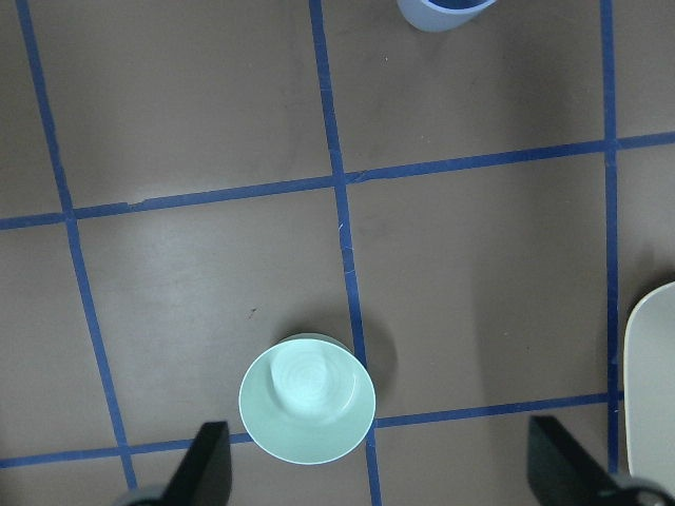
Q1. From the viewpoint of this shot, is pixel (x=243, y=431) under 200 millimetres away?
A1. No

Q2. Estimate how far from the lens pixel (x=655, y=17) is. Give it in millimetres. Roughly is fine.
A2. Approx. 400 millimetres

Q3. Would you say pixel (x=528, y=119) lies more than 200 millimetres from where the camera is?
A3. Yes

